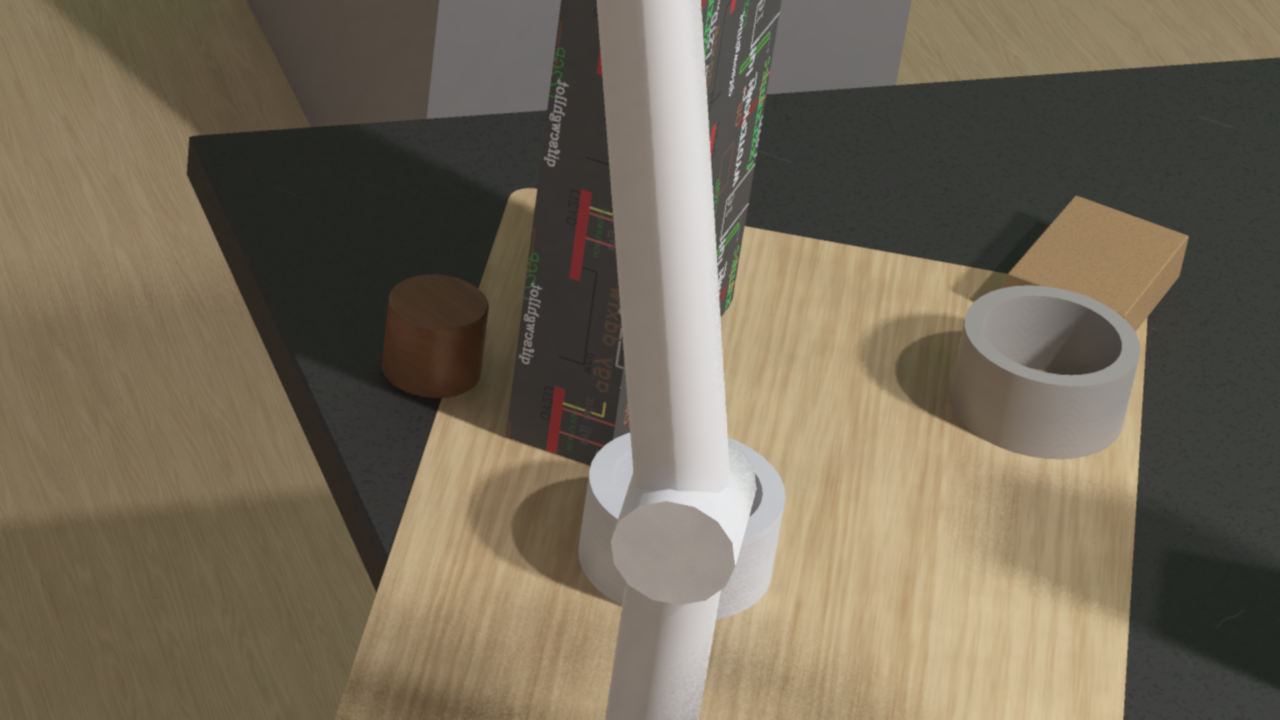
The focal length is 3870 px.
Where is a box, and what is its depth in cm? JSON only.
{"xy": [1104, 259], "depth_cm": 219.1}
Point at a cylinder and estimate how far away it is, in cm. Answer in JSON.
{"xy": [435, 336], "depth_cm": 202.4}
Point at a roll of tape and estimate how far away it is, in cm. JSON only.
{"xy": [1039, 398], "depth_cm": 205.0}
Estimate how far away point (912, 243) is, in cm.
223.6
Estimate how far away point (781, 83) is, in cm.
328.6
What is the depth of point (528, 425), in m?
2.016
